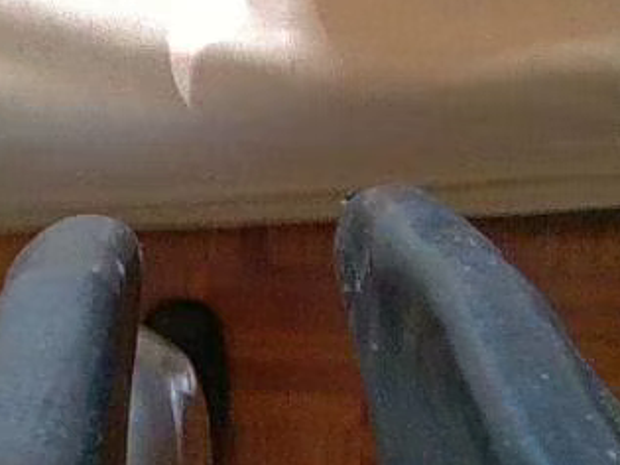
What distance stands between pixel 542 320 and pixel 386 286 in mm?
18

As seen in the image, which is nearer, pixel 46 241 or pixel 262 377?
pixel 46 241

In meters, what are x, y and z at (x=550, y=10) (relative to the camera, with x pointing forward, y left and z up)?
(0.231, -0.066, 0.061)

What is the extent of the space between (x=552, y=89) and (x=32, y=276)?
21.3 centimetres

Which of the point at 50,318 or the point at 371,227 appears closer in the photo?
the point at 50,318

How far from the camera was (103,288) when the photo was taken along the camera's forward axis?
0.072 m

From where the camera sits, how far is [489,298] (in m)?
0.070

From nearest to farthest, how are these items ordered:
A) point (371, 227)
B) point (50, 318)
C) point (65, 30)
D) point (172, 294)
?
point (50, 318), point (371, 227), point (65, 30), point (172, 294)

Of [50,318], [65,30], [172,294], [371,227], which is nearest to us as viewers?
[50,318]

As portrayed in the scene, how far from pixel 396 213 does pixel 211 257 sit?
581 millimetres

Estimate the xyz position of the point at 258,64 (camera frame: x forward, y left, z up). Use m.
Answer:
(0.243, 0.017, 0.051)

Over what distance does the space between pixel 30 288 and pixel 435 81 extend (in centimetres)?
19.6

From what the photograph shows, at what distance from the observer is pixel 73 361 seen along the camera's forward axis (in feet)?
0.202

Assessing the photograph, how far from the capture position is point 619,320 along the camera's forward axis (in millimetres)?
713

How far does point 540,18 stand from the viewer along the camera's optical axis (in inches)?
9.15

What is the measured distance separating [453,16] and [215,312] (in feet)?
1.534

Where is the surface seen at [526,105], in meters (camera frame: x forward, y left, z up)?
(0.262, -0.068, 0.040)

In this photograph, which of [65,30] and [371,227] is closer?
[371,227]

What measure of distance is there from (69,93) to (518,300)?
0.219m

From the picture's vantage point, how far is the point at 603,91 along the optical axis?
25.6cm

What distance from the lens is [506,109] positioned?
263 millimetres

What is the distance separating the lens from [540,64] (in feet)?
0.803

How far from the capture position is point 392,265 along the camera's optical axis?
80 millimetres
